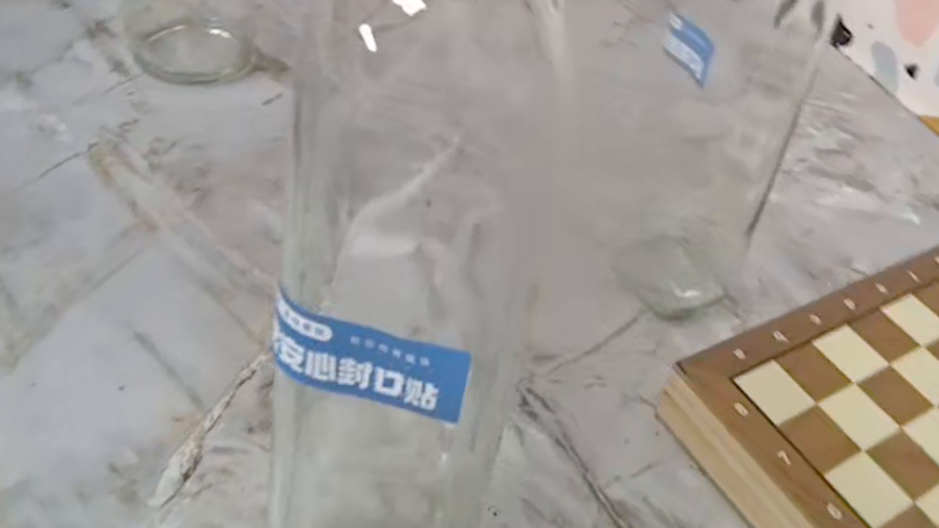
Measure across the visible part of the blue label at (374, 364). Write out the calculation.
Physical size ≈ 4.2 cm
Edges: (274, 332), (465, 394)
Size in the image = sqrt((465 - 274)^2 + (394 - 332)^2) = 201 px
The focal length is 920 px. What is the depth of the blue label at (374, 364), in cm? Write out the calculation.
Depth = focal length * physical size / size in the image = 920 * 4.2 / 201 = 19.2 cm
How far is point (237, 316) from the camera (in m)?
0.406
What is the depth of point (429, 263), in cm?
18.0
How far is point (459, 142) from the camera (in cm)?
17.1
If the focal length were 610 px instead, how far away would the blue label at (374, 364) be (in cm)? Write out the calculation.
Depth = focal length * physical size / size in the image = 610 * 4.2 / 201 = 12.7 cm
